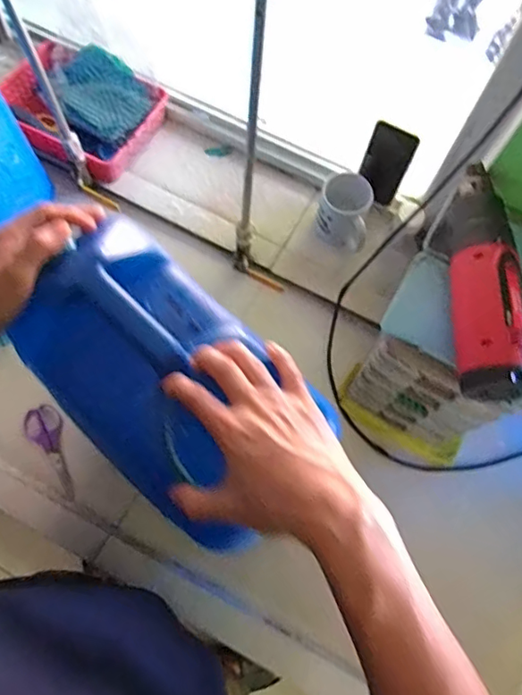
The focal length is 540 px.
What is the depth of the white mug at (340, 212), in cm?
90.1
